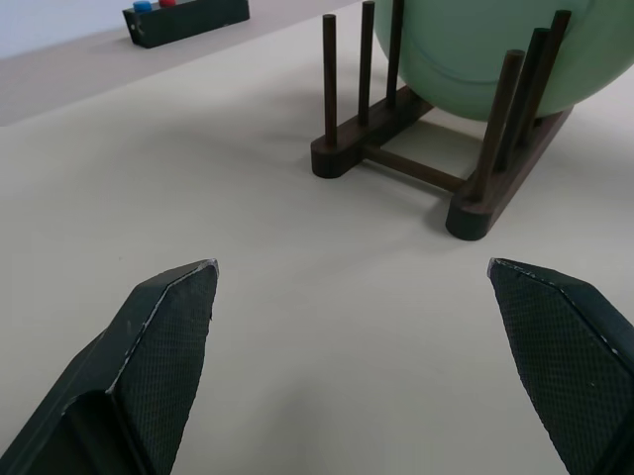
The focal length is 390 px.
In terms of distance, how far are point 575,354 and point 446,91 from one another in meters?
0.24

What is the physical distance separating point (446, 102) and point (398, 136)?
0.136 feet

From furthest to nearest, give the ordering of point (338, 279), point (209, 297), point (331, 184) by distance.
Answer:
point (331, 184), point (338, 279), point (209, 297)

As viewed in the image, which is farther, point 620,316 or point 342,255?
point 342,255

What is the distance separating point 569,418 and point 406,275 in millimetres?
124

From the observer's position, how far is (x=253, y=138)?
302 mm

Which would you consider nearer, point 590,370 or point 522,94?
point 590,370

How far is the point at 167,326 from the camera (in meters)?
0.07

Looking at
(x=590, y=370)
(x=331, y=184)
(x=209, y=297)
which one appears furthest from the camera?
(x=331, y=184)

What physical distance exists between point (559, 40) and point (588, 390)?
21.1 centimetres

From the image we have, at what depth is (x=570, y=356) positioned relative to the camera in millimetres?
70

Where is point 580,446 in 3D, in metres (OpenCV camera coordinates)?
(0.046, 0.036, 0.068)

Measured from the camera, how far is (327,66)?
0.22 metres

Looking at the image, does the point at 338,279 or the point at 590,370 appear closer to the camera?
the point at 590,370

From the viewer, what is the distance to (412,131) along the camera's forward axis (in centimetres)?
30.7

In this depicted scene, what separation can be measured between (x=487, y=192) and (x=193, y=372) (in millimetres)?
186

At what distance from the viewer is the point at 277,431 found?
0.13 m

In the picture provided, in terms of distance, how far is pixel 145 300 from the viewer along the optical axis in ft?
0.23

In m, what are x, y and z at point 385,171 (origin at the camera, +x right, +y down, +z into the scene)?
(0.046, -0.046, 0.266)

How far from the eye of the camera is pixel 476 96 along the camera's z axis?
0.26m

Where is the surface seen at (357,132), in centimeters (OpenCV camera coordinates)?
(2.7, -7.4, 27.0)

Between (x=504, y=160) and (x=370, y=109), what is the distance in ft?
0.36

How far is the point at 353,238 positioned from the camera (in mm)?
216
